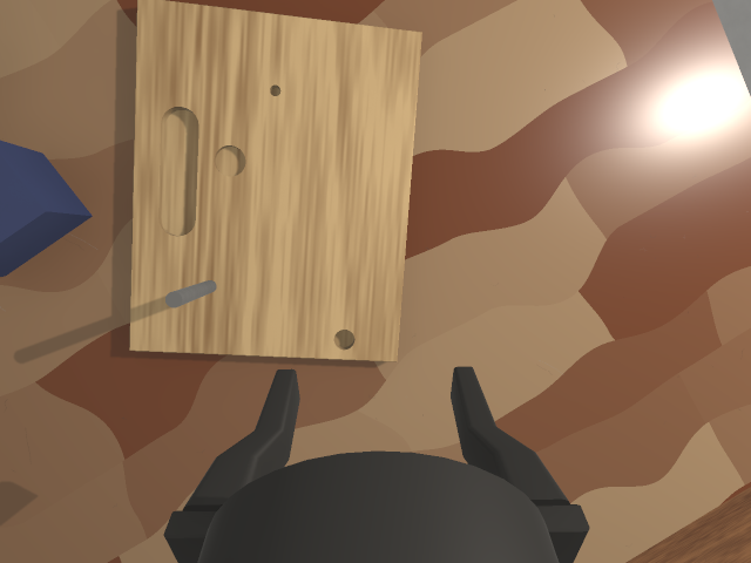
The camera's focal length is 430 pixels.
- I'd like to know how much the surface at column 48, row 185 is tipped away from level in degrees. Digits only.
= 90
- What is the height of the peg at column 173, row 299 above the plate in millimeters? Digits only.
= 61
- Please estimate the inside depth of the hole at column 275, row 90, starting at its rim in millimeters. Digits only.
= 5
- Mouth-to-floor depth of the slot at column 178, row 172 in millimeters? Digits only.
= 6
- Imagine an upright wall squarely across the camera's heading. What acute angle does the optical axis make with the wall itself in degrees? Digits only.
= 8
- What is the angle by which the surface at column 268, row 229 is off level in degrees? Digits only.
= 0
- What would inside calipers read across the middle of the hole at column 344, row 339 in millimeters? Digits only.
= 13
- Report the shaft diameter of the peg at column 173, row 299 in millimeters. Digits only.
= 8
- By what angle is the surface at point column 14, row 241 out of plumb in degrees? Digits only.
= 1
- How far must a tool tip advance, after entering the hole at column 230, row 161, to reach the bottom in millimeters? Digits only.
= 4
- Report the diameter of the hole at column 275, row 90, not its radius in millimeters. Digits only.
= 6
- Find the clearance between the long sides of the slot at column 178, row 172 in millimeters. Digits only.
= 21
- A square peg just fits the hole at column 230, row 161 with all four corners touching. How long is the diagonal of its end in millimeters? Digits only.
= 18
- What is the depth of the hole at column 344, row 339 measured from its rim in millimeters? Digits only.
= 7
